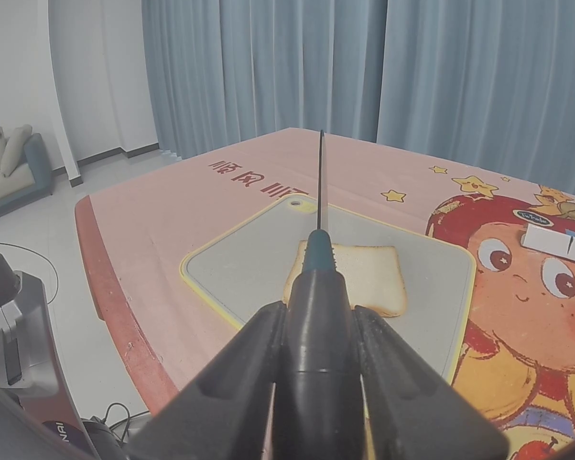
What's the range from the camera to the spot at (177, 18)? Answer: approximately 161.0 cm
Does the gap between the lens and the spot at (264, 51) exceed 50 cm? Answer: yes
camera to the pink counter near (177, 207) distance pls Answer: approximately 35.3 cm
